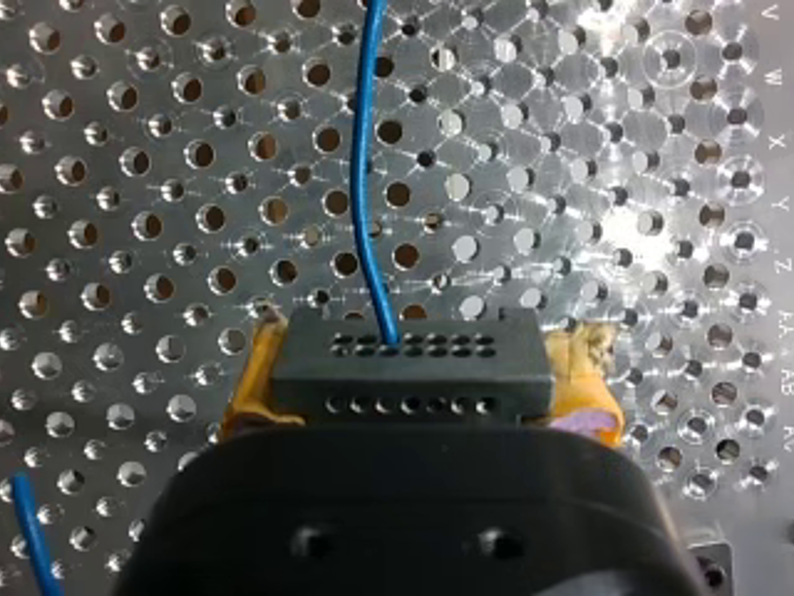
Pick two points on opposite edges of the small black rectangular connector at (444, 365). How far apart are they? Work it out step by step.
True size ≈ 4.0 cm
Edge pixels: (276, 365), (547, 365)
Size in the image = 547 − 276 = 271 px
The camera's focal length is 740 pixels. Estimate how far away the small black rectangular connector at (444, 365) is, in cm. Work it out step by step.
Depth = focal length × true size ÷ size in the image = 740 × 4.0 ÷ 271 = 10.9 cm
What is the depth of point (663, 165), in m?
0.26
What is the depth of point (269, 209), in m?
0.26
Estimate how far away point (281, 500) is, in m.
0.08
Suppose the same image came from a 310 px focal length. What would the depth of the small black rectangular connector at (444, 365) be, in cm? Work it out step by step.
Depth = focal length × true size ÷ size in the image = 310 × 4.0 ÷ 271 = 4.6 cm
